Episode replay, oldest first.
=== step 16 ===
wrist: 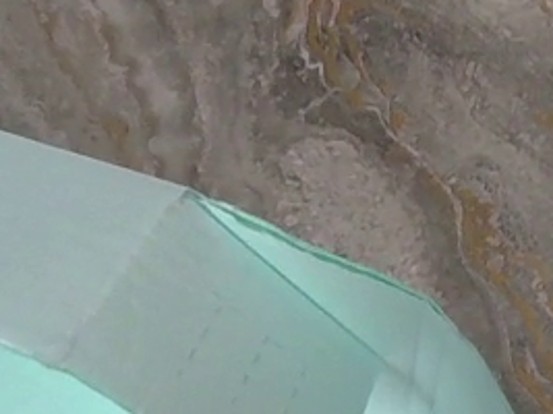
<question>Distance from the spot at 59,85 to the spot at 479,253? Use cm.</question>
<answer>15.0 cm</answer>
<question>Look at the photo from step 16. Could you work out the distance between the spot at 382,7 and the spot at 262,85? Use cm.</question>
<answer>4.8 cm</answer>
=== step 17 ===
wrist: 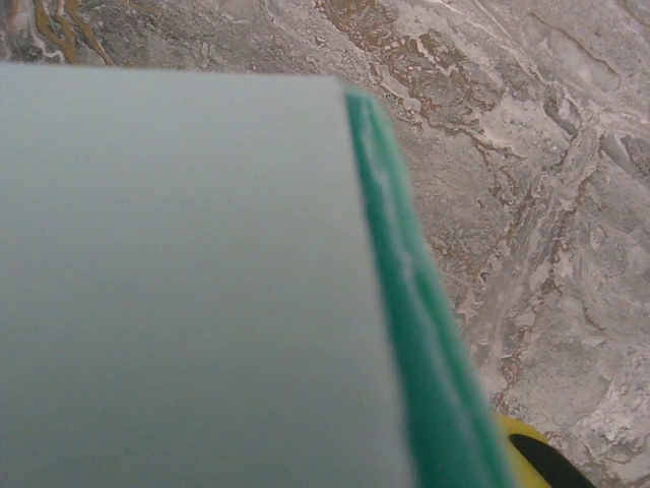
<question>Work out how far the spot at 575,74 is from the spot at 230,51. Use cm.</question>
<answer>18.2 cm</answer>
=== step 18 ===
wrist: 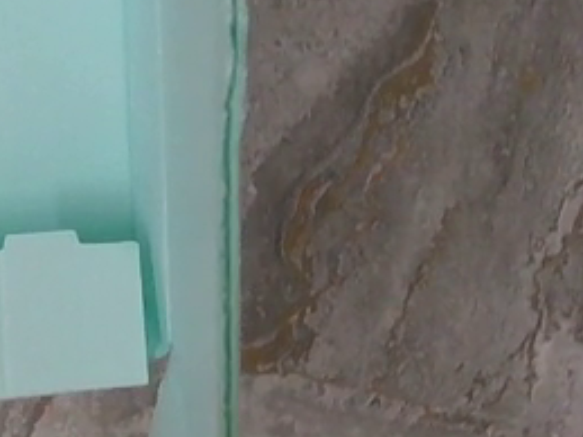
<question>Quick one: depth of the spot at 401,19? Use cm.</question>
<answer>27.2 cm</answer>
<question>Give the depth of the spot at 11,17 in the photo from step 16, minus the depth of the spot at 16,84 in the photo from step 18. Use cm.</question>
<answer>4.9 cm</answer>
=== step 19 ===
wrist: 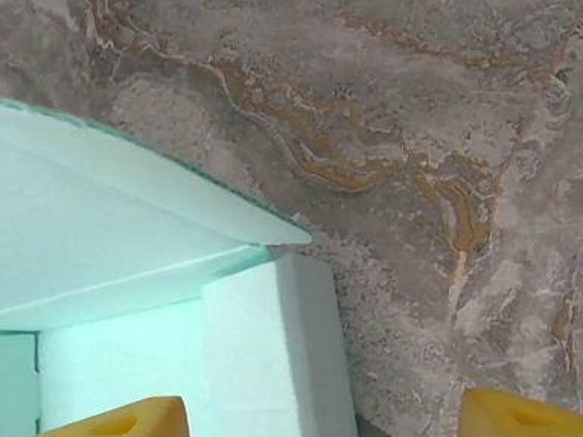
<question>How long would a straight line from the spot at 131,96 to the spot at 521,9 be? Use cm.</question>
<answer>15.8 cm</answer>
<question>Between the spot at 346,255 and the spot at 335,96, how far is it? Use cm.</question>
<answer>5.4 cm</answer>
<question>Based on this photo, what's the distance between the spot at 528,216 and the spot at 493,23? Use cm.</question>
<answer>6.1 cm</answer>
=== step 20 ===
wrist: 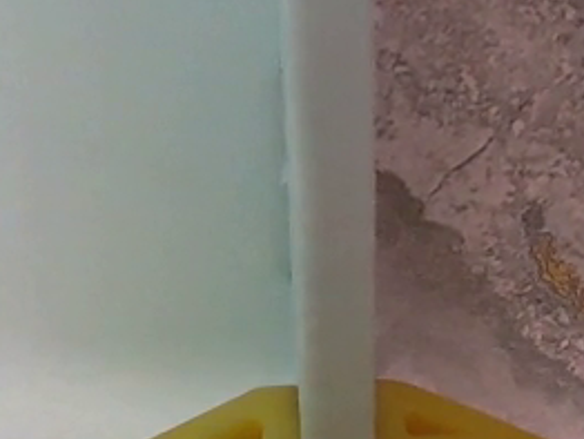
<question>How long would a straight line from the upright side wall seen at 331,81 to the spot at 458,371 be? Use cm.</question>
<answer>6.8 cm</answer>
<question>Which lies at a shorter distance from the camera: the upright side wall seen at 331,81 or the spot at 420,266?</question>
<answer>the upright side wall seen at 331,81</answer>
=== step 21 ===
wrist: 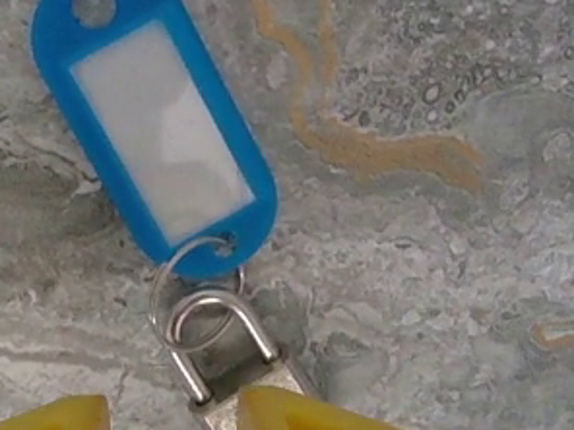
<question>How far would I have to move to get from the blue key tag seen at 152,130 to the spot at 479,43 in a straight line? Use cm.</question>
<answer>5.2 cm</answer>
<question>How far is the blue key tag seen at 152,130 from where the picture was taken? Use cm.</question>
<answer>10.8 cm</answer>
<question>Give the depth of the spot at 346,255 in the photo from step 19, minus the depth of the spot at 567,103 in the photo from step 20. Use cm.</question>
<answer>9.0 cm</answer>
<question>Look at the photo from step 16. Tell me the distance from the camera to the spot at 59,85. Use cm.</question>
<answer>27.8 cm</answer>
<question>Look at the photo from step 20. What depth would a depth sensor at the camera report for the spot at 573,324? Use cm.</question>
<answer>11.7 cm</answer>
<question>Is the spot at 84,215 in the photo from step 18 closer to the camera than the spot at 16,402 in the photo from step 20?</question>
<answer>no</answer>
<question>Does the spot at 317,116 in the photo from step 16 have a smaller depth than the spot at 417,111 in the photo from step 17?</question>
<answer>no</answer>
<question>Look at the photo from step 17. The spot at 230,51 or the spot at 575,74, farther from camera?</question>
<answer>the spot at 575,74</answer>
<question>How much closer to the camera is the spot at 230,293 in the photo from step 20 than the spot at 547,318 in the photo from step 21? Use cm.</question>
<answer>2.5 cm</answer>
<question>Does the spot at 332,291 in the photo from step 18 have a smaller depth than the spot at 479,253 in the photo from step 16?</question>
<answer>no</answer>
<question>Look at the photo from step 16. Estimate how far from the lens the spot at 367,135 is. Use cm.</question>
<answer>25.9 cm</answer>
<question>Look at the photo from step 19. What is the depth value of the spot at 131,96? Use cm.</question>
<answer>25.2 cm</answer>
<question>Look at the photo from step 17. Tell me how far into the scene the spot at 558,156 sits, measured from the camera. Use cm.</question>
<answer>20.2 cm</answer>
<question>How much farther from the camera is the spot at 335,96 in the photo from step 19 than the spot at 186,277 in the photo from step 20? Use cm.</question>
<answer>9.3 cm</answer>
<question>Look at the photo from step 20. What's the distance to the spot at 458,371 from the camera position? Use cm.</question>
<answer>11.8 cm</answer>
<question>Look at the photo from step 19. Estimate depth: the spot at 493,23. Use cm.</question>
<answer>17.8 cm</answer>
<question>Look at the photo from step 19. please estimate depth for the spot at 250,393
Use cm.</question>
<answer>15.9 cm</answer>
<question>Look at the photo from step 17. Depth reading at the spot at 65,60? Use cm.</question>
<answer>13.6 cm</answer>
